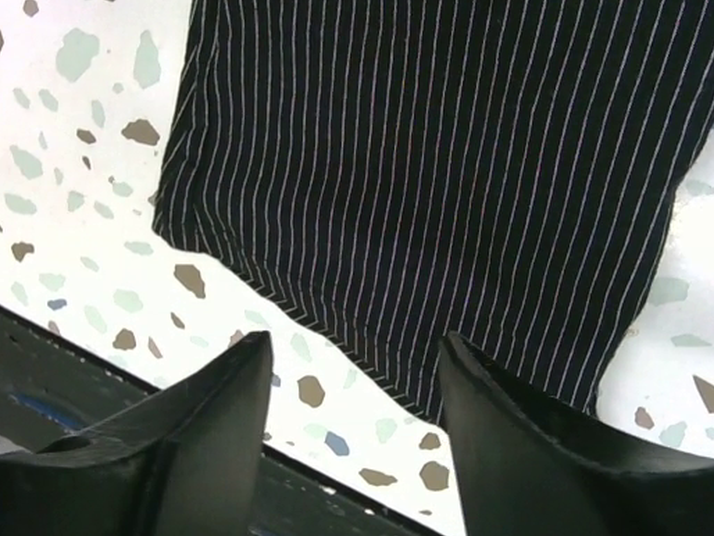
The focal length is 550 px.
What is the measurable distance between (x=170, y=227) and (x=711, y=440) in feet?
0.726

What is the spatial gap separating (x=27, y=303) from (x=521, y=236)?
27.8 centimetres

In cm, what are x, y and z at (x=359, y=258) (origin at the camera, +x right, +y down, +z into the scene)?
(0.1, -0.3, 20.8)

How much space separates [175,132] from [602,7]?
155 mm

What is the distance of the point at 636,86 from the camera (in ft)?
0.500

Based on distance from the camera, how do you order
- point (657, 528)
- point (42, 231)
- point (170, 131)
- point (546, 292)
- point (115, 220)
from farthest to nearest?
1. point (42, 231)
2. point (115, 220)
3. point (170, 131)
4. point (546, 292)
5. point (657, 528)

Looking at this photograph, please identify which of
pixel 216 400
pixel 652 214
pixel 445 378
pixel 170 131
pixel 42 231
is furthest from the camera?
pixel 42 231

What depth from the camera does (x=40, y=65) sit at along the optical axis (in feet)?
0.772

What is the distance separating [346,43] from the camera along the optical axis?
17.9cm

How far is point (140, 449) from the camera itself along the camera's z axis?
7.0 centimetres

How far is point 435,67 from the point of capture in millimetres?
172

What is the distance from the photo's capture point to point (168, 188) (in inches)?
8.27

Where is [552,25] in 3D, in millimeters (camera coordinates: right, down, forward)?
(55, -69, 155)

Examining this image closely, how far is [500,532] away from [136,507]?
56 millimetres

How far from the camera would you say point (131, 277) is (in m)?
0.271

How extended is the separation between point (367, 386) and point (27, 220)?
195mm

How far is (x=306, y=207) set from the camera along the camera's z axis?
0.666 ft

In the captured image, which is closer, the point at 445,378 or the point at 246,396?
the point at 246,396

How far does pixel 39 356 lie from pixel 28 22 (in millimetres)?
191

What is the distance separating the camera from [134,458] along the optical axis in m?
0.064

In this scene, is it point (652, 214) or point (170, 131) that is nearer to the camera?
point (652, 214)

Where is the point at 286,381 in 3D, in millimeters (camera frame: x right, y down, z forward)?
(-34, 55, 263)

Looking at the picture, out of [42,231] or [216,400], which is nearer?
[216,400]
